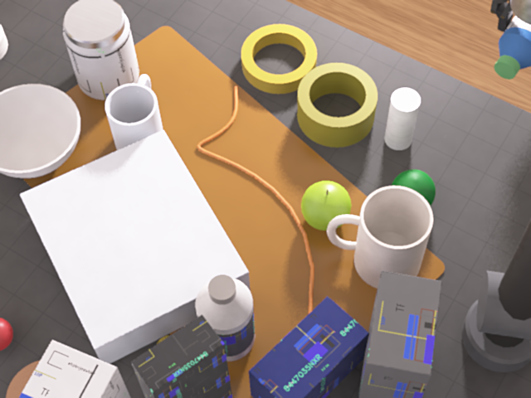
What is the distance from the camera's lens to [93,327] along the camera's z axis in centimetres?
105.4

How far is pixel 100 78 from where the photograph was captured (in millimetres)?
1240

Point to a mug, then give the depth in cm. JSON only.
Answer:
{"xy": [391, 226], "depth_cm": 116.1}

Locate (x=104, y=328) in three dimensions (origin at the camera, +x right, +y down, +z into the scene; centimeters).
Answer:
(-18.3, 14.8, 105.3)

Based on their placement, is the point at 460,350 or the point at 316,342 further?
the point at 460,350

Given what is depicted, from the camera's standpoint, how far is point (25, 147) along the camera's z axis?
4.090 feet

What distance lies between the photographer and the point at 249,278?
1.15m

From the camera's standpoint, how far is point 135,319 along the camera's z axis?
3.472 feet

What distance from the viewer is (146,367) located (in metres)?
0.90

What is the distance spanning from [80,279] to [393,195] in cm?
38.2

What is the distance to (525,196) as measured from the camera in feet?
3.95

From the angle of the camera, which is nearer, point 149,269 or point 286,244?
point 149,269

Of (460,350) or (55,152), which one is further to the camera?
(55,152)

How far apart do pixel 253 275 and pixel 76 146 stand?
310 millimetres

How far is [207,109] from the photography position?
127.8 cm

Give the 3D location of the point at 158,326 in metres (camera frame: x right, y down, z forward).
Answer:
(-0.125, 0.148, 1.079)

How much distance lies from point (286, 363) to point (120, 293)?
0.706ft

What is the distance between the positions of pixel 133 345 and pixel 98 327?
0.06 metres
